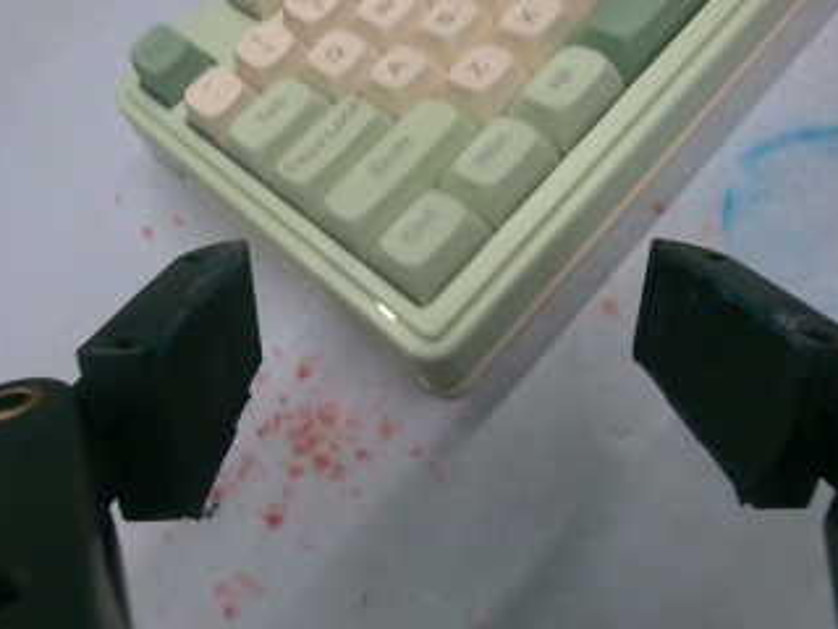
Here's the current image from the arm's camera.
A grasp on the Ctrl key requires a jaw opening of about 21mm.
